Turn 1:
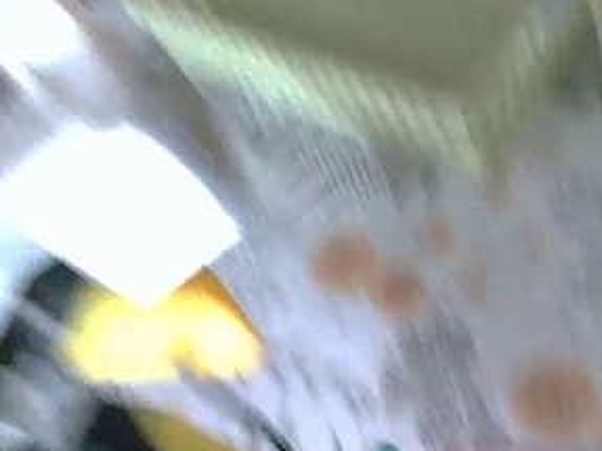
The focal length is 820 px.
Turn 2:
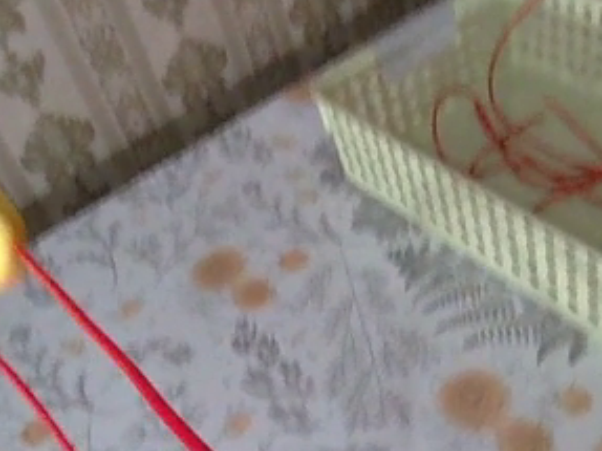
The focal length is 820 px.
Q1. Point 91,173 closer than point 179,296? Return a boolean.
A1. false

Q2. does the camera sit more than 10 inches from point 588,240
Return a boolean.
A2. true

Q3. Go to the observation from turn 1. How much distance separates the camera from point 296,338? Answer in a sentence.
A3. The distance between the lens and point 296,338 is 18.3 inches.

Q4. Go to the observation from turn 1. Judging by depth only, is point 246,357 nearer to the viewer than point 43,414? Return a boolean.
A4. false

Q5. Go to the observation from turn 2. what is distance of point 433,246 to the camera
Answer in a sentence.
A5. The picture puts point 433,246 at a depth of 22.1 inches.

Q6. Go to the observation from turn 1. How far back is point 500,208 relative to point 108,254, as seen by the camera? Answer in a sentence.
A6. With point 108,254 set to zero depth, point 500,208 sits at 10.6 inches.

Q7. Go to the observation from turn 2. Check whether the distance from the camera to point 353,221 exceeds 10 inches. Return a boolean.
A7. true

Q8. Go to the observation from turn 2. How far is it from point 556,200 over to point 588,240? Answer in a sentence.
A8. Taking depth into account, point 556,200 and point 588,240 are 1.7 inches apart.

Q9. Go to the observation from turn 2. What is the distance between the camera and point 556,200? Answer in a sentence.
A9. Point 556,200 appears at a camera distance of 22.0 inches.

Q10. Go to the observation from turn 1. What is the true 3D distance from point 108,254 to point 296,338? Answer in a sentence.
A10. As the crow flies, point 108,254 to point 296,338 is 11.3 inches.

